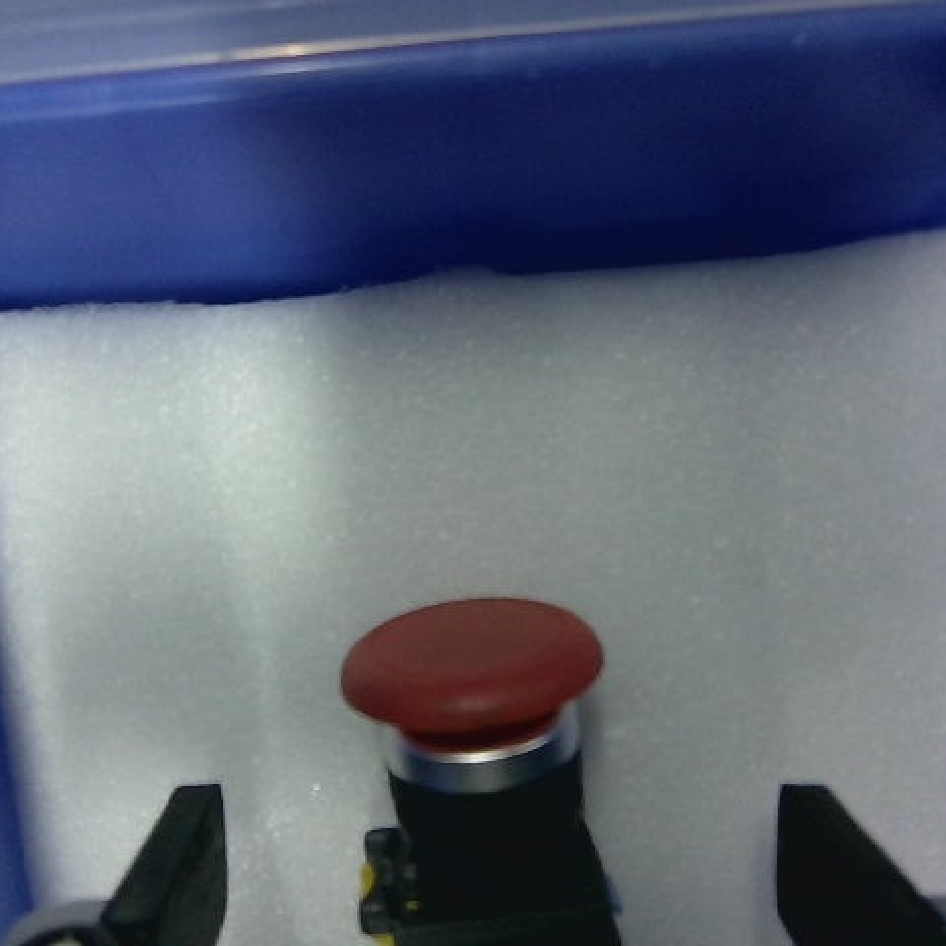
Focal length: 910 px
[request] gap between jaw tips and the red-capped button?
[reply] 46 millimetres
